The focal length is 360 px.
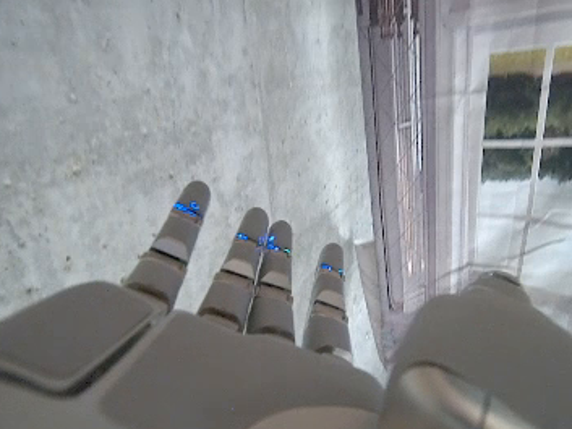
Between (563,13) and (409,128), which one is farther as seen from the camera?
(409,128)

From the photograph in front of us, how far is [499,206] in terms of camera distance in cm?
60.7

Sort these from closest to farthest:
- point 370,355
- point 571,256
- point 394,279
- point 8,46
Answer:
1. point 8,46
2. point 571,256
3. point 394,279
4. point 370,355

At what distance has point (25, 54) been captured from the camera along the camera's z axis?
0.33 metres

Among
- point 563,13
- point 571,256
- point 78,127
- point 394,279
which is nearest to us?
point 78,127

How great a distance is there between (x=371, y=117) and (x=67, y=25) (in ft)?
1.52

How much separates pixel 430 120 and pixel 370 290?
1.419 ft

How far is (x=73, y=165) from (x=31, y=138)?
37 millimetres

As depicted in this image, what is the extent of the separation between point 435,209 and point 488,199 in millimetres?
95

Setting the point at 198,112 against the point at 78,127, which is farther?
the point at 198,112

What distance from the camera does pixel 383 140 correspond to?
663 millimetres

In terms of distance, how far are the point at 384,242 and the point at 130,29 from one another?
559 millimetres

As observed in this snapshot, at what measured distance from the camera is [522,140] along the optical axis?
1.805 feet

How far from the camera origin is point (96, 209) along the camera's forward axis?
1.252 feet

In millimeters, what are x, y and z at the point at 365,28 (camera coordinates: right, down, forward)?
(133, -279, 609)

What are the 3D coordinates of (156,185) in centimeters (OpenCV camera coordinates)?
(-14.6, -2.9, 43.5)

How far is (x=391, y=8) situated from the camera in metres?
0.57

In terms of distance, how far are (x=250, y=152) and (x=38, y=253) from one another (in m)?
0.30

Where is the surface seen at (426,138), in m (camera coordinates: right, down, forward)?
(0.252, -0.123, 0.631)

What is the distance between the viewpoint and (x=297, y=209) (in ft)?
2.28

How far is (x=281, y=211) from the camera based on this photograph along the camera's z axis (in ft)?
2.15

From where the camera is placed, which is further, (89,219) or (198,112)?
(198,112)

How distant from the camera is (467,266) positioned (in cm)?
68.6
